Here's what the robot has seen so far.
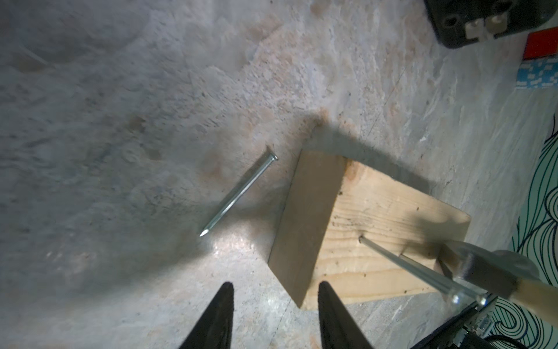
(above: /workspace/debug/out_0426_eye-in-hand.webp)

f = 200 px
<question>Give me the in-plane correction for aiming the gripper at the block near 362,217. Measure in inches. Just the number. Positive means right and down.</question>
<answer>[1.9, -0.8]</answer>
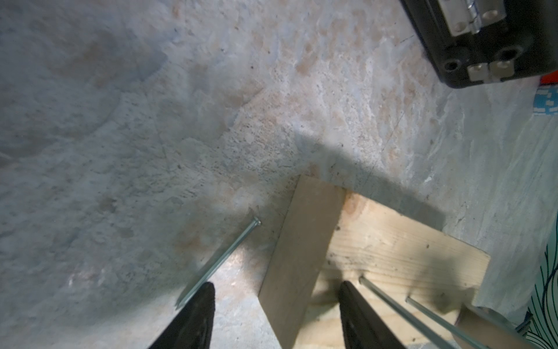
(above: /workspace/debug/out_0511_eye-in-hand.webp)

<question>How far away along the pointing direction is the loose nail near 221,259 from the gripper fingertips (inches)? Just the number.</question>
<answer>0.5</answer>
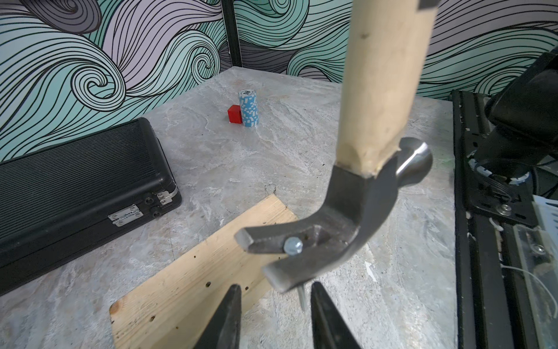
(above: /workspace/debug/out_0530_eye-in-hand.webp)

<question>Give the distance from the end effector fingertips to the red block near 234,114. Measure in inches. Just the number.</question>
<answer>17.2</answer>
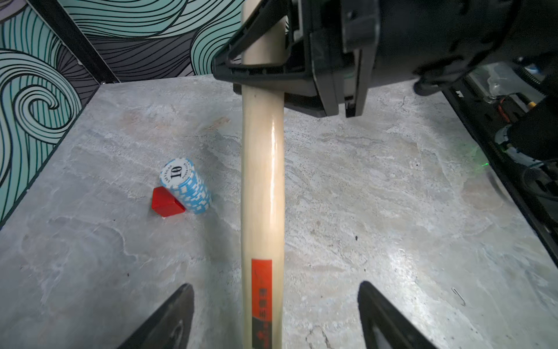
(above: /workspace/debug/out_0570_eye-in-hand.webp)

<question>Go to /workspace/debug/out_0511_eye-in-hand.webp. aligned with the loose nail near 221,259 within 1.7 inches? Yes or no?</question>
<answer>yes</answer>
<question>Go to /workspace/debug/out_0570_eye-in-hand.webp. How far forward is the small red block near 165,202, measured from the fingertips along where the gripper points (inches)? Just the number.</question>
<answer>6.2</answer>
